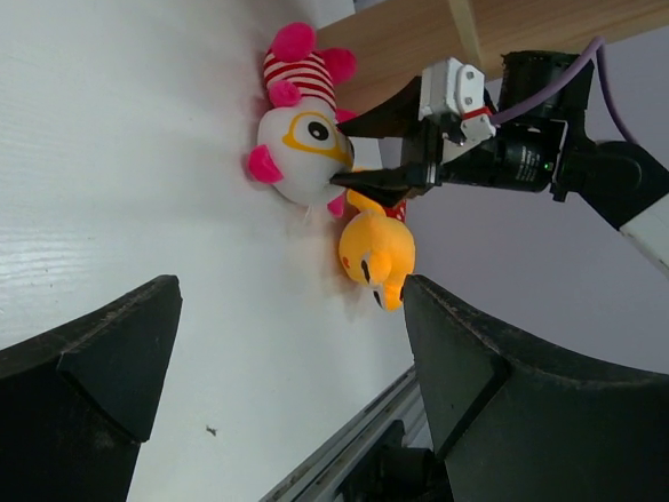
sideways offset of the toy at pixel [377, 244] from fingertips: right 88 millimeters
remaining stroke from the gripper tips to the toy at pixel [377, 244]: 240 millimeters
